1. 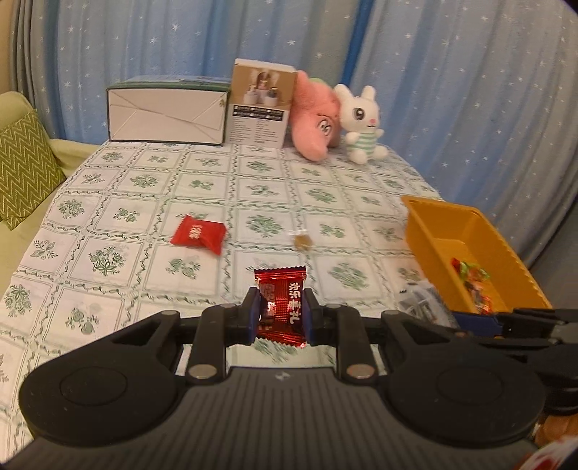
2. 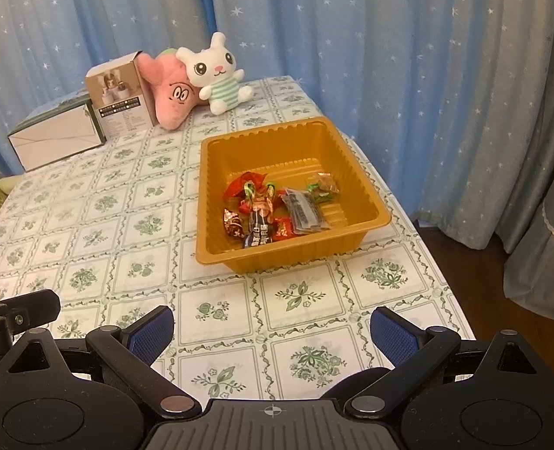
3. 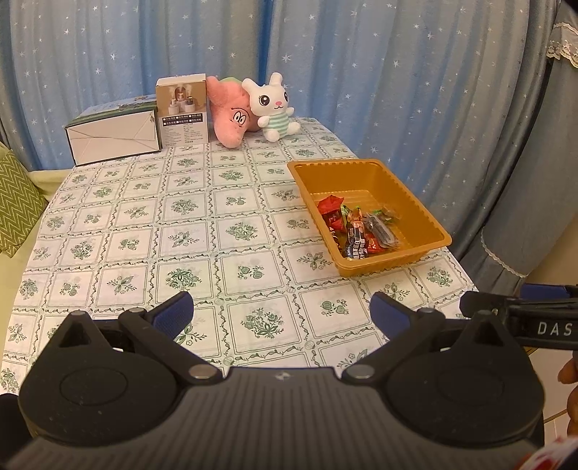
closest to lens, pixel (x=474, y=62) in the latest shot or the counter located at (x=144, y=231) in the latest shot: The counter located at (x=144, y=231) in the latest shot.
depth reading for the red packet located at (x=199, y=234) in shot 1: 31 cm.
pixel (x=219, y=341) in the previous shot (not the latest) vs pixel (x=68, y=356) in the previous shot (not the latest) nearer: Pixel (x=68, y=356) in the previous shot (not the latest).
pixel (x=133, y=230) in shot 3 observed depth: 44 cm.
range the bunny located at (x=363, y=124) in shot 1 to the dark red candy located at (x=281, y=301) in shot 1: 52 cm.
